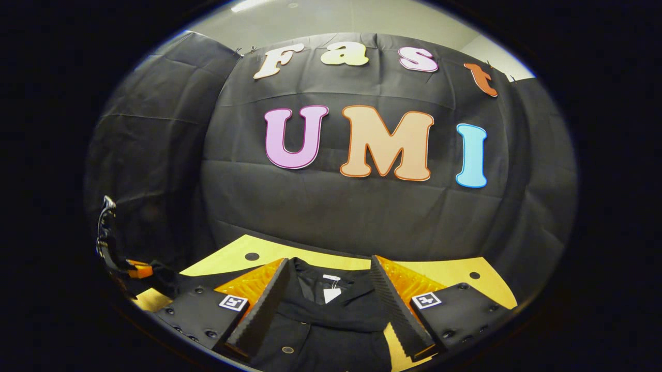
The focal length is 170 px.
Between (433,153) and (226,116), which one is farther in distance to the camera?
(226,116)

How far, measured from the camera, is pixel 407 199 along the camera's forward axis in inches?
22.96

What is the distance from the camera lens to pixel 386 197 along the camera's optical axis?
0.603 meters

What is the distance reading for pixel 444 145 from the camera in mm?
505

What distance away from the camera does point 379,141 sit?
558 mm

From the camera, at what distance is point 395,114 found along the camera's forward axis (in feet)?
1.715

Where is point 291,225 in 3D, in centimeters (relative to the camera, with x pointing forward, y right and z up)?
(72.4, -15.4, -11.2)

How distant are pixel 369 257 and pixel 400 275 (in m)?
0.602

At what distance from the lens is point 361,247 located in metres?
0.662

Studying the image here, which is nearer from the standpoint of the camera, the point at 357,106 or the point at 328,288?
the point at 328,288

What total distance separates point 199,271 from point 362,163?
70.3 cm

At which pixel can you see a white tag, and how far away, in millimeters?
(331, 294), 393 millimeters

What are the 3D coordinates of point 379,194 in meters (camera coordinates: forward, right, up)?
(0.606, 0.194, 0.033)

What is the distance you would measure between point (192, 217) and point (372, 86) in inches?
47.59

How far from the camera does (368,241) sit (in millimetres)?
650

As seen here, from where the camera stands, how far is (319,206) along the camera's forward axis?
67.6 cm

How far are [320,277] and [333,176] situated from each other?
0.408 meters

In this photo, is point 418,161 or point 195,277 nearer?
point 195,277

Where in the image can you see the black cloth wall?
(362,217)
